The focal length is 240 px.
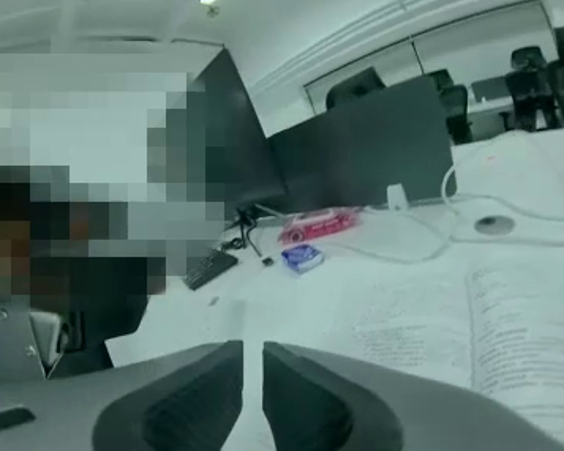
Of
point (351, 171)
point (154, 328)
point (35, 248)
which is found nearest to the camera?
point (35, 248)

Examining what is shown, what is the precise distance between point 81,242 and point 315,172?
564 millimetres

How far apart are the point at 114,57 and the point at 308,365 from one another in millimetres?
3894

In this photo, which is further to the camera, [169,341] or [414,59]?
[414,59]

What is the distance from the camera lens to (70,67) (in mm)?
1902

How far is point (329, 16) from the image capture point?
2533 millimetres

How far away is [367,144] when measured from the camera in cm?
49.2

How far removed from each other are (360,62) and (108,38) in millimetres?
3625

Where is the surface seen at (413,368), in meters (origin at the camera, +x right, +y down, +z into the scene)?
(0.120, 0.127, 0.186)

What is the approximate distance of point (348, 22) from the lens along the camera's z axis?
232.1cm

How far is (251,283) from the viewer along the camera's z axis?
1.444ft

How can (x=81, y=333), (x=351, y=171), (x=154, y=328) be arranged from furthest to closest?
(x=351, y=171)
(x=154, y=328)
(x=81, y=333)

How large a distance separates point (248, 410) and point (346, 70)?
13.443 ft

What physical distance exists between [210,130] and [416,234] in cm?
53.0

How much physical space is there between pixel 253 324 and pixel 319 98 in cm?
411.7

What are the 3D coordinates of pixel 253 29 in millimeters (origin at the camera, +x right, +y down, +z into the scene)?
(-376, -3139, 3140)

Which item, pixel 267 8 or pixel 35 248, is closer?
pixel 35 248

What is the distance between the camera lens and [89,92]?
2.07 metres

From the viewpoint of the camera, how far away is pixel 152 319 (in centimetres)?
42.2

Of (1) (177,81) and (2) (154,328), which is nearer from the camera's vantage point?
(2) (154,328)

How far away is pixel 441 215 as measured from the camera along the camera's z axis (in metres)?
0.42

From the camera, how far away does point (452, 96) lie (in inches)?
62.70

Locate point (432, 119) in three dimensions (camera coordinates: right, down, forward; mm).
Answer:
(284, -196, 393)
